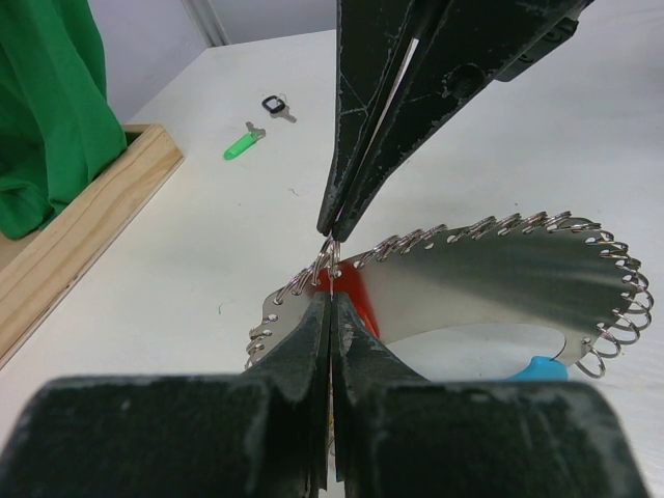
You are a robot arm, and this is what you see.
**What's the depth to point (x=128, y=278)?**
38.2 cm

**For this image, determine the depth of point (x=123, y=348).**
32.6 cm

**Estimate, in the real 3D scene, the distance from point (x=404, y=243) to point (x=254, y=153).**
34.5 cm

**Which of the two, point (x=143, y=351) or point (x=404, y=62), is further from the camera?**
Point (x=143, y=351)

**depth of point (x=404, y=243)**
15.9 cm

